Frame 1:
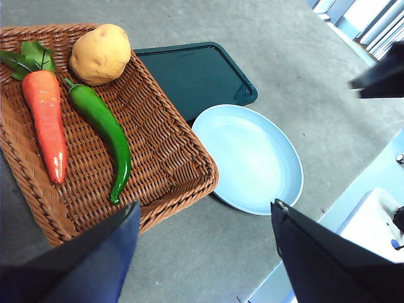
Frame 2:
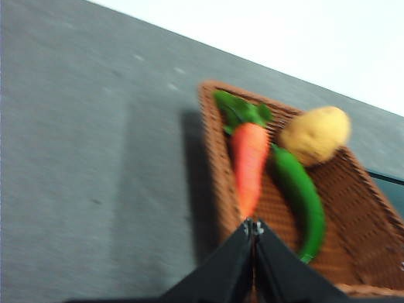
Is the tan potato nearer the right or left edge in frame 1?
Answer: left
